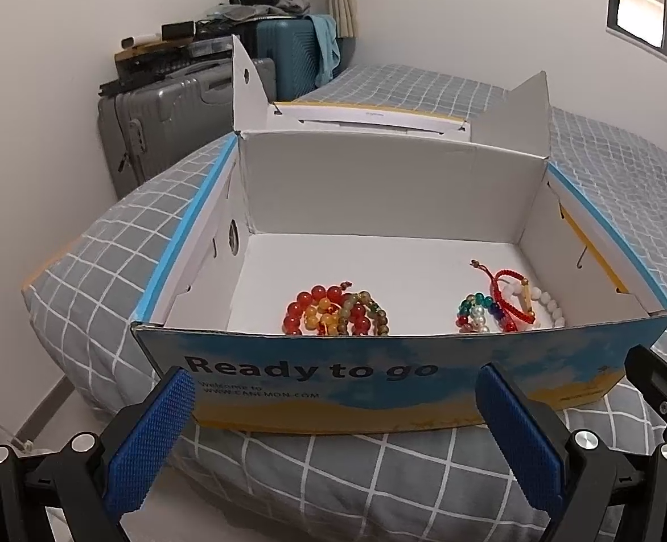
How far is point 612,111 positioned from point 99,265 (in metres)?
1.581

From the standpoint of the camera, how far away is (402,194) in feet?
1.179

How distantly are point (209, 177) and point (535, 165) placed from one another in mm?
330

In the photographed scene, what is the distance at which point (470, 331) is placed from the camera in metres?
0.289

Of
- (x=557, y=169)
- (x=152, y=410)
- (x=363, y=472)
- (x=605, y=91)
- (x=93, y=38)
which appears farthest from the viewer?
(x=605, y=91)

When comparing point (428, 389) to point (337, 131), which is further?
point (337, 131)

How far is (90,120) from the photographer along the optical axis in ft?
2.154

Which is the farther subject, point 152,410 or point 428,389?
point 428,389

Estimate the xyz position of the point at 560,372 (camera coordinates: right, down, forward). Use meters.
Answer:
(0.144, 0.064, 0.182)

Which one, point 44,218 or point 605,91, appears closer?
point 44,218

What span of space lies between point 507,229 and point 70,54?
0.949 metres

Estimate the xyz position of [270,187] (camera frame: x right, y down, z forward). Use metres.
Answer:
(-0.065, -0.086, 0.349)

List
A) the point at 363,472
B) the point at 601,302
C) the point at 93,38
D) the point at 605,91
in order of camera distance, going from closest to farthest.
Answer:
the point at 363,472
the point at 601,302
the point at 93,38
the point at 605,91

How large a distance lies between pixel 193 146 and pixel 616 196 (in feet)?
3.220

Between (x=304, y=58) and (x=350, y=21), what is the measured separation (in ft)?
0.961

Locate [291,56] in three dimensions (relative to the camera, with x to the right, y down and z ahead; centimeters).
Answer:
(-12.6, -64.2, 89.9)

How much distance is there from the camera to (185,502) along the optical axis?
0.669 meters

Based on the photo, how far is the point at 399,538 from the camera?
20.0 centimetres

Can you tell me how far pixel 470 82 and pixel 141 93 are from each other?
108.6cm

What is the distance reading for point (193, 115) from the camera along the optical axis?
0.664 m

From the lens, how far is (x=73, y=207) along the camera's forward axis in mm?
693

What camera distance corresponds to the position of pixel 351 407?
0.642 feet

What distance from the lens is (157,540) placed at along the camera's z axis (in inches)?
22.77
